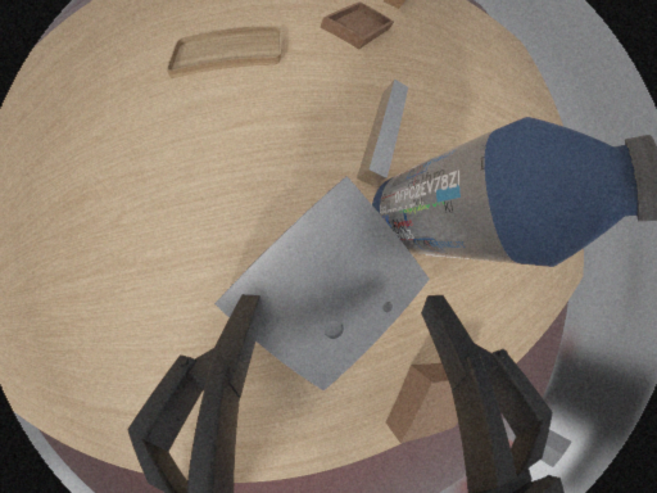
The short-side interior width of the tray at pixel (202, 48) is 51 mm.
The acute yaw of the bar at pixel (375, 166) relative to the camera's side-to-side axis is 72°.
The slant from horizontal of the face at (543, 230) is 60°.
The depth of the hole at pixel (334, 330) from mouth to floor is 5 mm.
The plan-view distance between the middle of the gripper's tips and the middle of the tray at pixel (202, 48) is 237 mm.
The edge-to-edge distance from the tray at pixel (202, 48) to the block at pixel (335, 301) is 135 mm.
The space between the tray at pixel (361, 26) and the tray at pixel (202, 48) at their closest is 48 mm.
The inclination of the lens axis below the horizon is 76°.
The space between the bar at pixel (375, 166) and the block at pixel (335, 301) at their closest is 25 mm.
